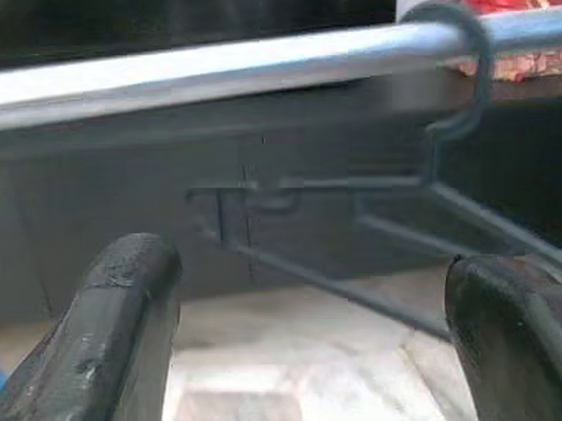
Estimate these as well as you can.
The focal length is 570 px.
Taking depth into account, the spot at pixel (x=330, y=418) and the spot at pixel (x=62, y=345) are 1071 millimeters apart.
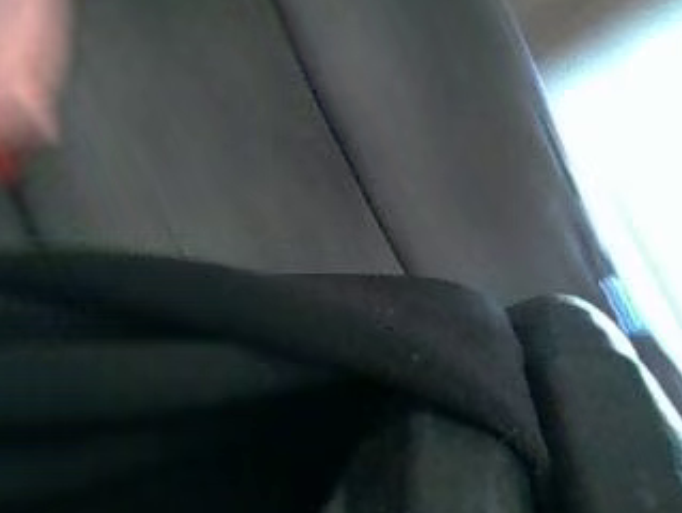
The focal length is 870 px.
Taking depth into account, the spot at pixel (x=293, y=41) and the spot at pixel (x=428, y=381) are 833 millimeters apart.
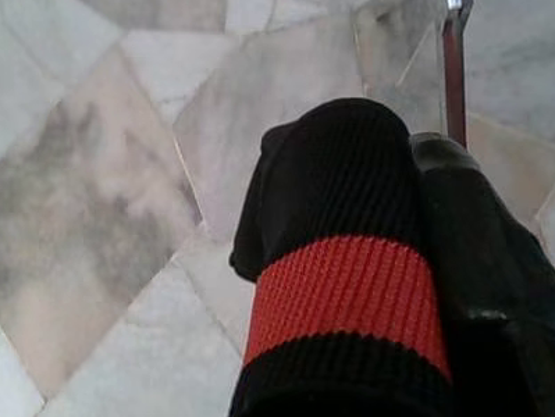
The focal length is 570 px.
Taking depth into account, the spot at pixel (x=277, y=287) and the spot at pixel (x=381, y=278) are 12 millimeters apart.
